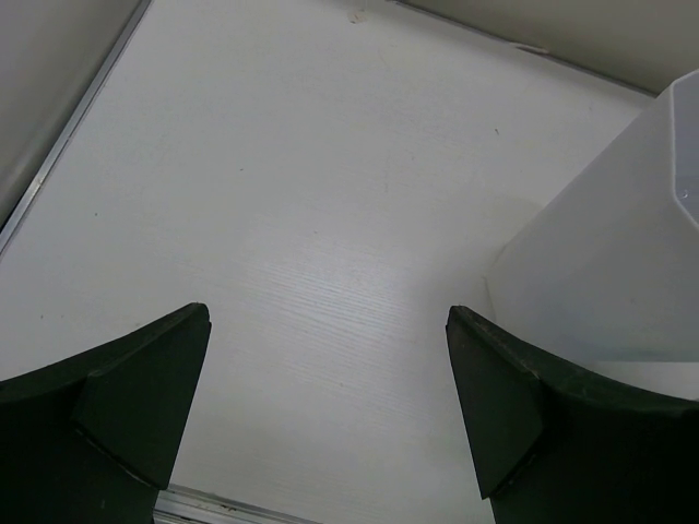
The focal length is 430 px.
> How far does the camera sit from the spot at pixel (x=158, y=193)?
19.4in
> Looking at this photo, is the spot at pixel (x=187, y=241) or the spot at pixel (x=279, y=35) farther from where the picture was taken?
the spot at pixel (x=279, y=35)
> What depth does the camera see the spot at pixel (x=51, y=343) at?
16.8in
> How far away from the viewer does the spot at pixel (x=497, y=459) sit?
4.0in
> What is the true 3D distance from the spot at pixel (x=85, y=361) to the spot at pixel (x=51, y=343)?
16.3in
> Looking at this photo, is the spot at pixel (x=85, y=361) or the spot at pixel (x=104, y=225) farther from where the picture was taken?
the spot at pixel (x=104, y=225)
